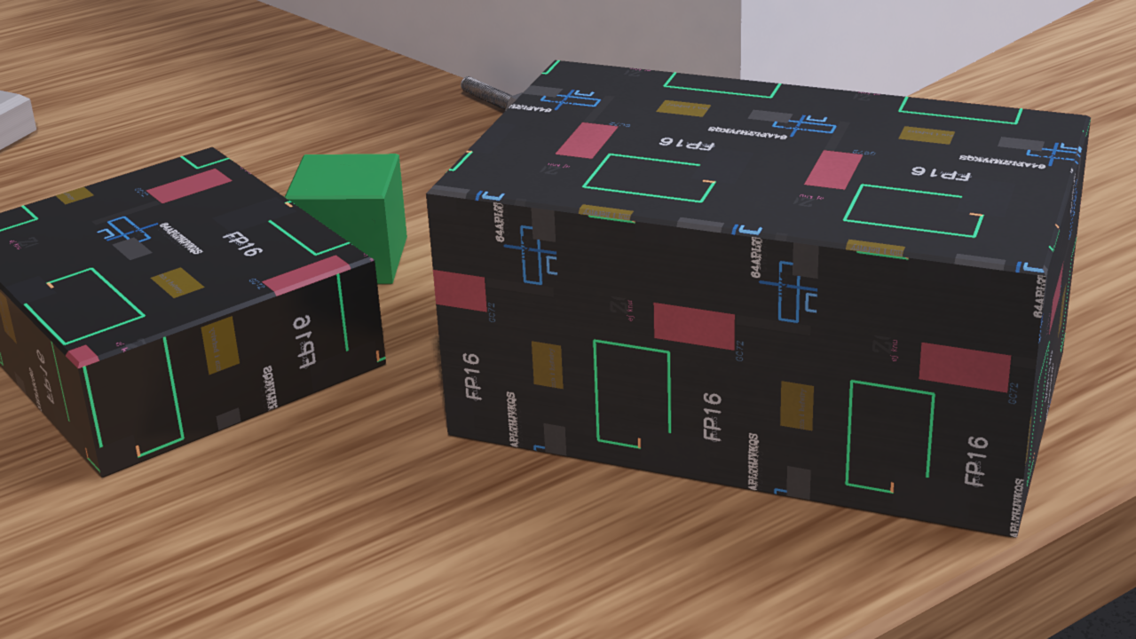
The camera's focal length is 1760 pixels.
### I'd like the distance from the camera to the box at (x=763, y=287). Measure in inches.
13.2

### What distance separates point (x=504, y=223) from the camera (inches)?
13.8

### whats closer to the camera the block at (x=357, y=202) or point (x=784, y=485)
point (x=784, y=485)

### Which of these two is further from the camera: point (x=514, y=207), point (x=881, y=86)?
point (x=881, y=86)

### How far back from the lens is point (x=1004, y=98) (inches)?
20.7

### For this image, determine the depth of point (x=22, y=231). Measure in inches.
16.3

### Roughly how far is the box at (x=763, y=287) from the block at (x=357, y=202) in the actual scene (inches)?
5.2

